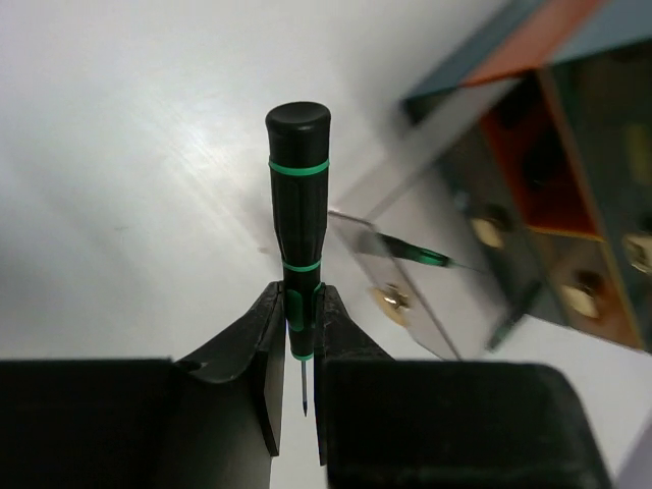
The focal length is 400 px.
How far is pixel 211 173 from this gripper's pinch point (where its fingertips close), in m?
0.216

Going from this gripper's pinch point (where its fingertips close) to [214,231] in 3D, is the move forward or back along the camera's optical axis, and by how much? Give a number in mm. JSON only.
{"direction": "forward", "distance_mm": 191}

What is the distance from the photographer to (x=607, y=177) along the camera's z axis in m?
0.295

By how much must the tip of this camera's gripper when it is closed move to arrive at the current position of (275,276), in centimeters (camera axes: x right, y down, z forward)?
(-3.4, 0.9, 22.4)

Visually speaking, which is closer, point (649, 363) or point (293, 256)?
point (293, 256)

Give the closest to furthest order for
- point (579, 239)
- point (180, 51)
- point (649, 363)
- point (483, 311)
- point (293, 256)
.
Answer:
point (293, 256)
point (180, 51)
point (579, 239)
point (483, 311)
point (649, 363)

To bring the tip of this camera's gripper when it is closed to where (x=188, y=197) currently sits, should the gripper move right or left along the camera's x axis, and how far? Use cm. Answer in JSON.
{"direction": "left", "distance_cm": 10.0}

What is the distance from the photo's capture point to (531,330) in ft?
1.870

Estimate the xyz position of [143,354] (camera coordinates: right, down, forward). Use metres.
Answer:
(-0.145, 0.087, 0.329)

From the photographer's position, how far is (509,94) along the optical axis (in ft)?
1.156

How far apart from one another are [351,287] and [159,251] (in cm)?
19.1

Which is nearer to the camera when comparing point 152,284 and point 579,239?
point 152,284

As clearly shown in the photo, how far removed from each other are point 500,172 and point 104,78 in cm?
34.0

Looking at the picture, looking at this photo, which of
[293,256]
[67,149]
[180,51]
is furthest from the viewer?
[180,51]

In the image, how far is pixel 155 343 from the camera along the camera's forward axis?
1.088 feet

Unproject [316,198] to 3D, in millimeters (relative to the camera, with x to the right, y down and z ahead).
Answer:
(-1, -14, 110)

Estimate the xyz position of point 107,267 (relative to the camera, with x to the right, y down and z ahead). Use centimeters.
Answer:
(-16.2, 1.5, 30.6)

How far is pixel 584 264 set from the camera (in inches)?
14.81

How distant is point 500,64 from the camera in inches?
12.35

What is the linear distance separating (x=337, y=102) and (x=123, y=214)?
0.213 m

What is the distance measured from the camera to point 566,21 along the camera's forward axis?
310 mm

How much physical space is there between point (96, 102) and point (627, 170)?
384mm

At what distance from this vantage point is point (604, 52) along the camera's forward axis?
0.240 m

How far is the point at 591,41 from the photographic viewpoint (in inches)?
10.08

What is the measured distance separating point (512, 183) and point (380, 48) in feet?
0.599

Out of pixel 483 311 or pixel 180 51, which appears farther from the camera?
pixel 483 311

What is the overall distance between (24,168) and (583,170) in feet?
1.342
